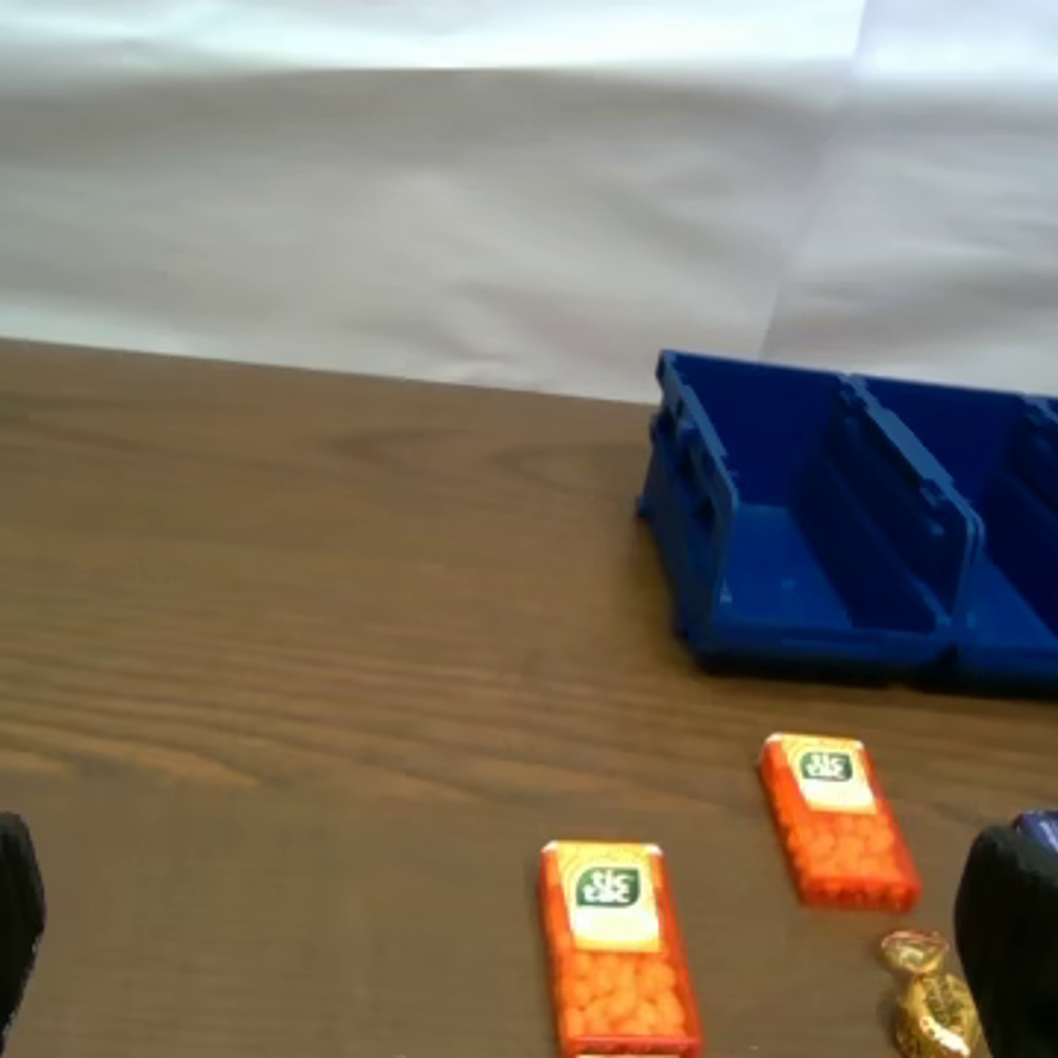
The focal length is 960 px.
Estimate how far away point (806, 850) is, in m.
0.31
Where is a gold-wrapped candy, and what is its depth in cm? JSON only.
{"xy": [906, 953], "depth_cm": 28.8}
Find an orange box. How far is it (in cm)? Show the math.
Location: (621, 971)
Opposite edges: (552, 958), (680, 942)
Size in pixels = sqrt((680 - 552)^2 + (958 - 942)^2) = 129 px
Physical size ≈ 3.8 cm
Distance = focal length * physical size / size in pixels = 960 * 3.8 / 129 = 28.3 cm
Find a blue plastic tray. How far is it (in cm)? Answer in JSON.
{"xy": [965, 533], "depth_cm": 36.3}
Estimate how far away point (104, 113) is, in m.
0.53
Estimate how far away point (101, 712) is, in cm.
33.8
